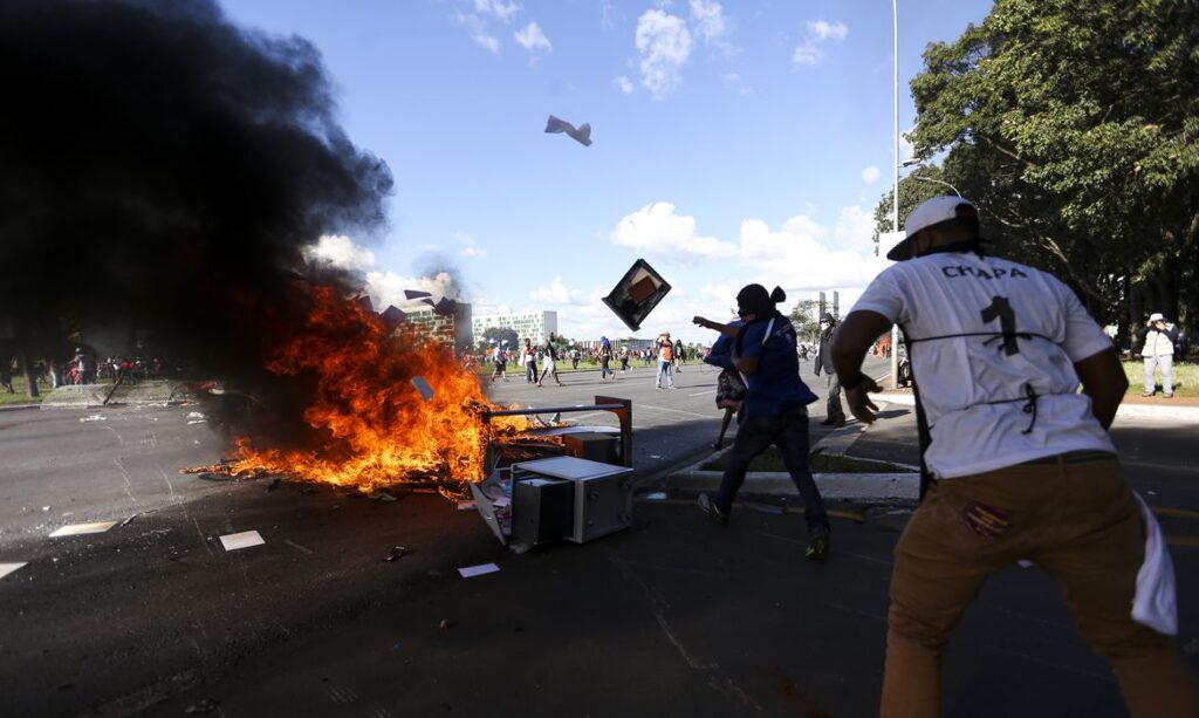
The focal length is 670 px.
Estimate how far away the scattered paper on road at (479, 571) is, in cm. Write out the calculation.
Opposite edges: (459, 574), (499, 567)
Physical size ~ 26.2 cm
Apparent size = sqrt((499 - 459)**2 + (574 - 567)**2) = 41 px
Distance = focal length * physical size / apparent size = 670 * 26.2 / 41 = 428.1 cm
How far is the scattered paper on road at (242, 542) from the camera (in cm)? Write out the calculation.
Opposite edges: (221, 544), (262, 537)
Physical size ~ 30.8 cm
Apparent size = sqrt((262 - 221)**2 + (544 - 537)**2) = 42 px
Distance = focal length * physical size / apparent size = 670 * 30.8 / 42 = 491.3 cm
